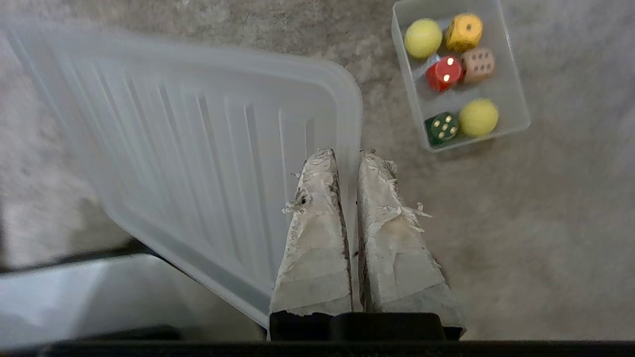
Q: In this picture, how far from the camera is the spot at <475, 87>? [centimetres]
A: Roughly 61.0 centimetres.
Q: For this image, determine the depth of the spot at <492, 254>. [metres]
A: Close to 0.627 metres.
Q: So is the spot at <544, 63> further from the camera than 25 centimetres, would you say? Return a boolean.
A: True
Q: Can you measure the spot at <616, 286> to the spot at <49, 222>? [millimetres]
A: That's roughly 1149 millimetres.
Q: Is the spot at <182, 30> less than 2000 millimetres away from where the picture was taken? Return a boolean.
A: True
